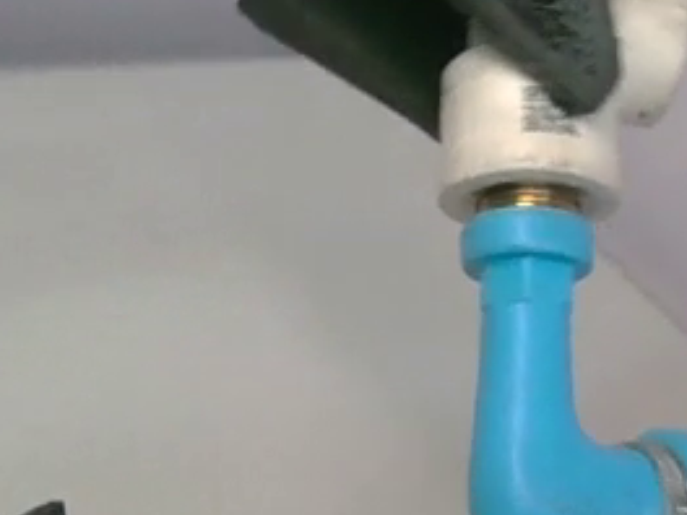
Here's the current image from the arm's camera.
**Question:** I'd like the distance from the camera to the point at <167, 110>.
1. 78.5 cm
2. 49.6 cm
**Answer:** 1. 78.5 cm

**Question:** Say the depth of the point at <508, 48>.
1. 5.5 cm
2. 2.7 cm
3. 21.8 cm
4. 10.9 cm
**Answer:** 3. 21.8 cm

**Question:** How far is the point at <644, 479> located from the point at <508, 48>?
1. 8.8 cm
2. 12.7 cm
**Answer:** 1. 8.8 cm

